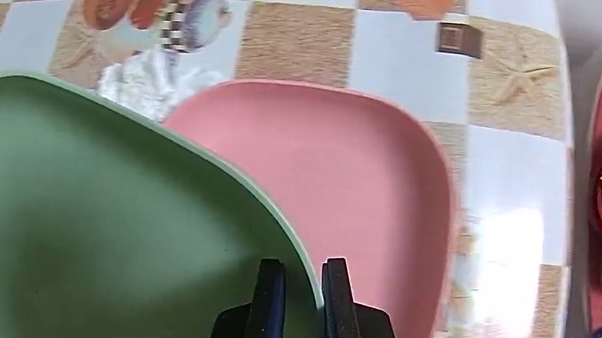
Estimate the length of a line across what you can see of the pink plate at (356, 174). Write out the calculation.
True size ≈ 12.4 cm
Edge pixels: (247, 80), (447, 272)
Apparent size = √((447 - 247)² + (272 - 80)²) = 277 px
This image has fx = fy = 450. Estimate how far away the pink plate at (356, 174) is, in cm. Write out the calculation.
Distance = focal length · true size / apparent size = 450 · 12.4 / 277 = 20.1 cm
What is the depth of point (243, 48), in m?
0.24
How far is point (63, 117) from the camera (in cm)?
12.4
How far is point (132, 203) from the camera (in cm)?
12.8
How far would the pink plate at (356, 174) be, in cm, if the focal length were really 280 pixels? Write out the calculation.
Distance = focal length · true size / apparent size = 280 · 12.4 / 277 = 12.5 cm
